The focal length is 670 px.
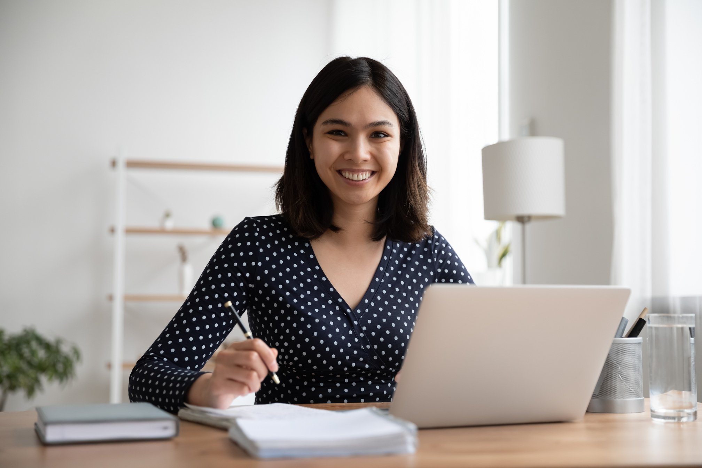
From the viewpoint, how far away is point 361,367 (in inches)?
54.1

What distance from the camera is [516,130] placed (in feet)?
10.9

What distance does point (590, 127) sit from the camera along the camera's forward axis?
2.71m

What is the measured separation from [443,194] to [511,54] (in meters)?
0.78

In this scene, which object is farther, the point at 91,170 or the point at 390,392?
the point at 91,170

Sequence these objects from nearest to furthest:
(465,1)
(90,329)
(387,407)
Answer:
(387,407) < (465,1) < (90,329)

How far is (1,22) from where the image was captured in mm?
4094

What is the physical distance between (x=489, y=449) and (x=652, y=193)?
5.54 feet

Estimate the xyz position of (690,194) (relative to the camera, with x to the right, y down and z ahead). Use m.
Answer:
(1.04, -0.12, 2.06)

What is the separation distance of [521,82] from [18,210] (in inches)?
117

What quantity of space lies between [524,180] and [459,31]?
131 cm

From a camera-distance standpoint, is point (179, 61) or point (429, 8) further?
point (179, 61)

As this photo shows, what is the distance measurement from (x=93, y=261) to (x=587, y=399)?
3.66 metres

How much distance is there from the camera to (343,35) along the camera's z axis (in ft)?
14.2

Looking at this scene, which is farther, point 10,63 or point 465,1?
point 10,63

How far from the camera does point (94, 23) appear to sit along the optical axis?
13.8 feet

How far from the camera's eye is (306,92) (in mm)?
1548

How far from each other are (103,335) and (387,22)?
2.52 metres

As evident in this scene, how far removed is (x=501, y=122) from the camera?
3414 mm

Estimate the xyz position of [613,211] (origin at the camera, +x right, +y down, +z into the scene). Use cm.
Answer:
(95, -8, 242)

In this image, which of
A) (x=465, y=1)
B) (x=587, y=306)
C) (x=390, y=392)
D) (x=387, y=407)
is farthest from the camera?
(x=465, y=1)

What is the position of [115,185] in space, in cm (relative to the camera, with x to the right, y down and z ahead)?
(-145, -30, 414)

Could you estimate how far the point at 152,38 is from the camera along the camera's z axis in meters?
4.28
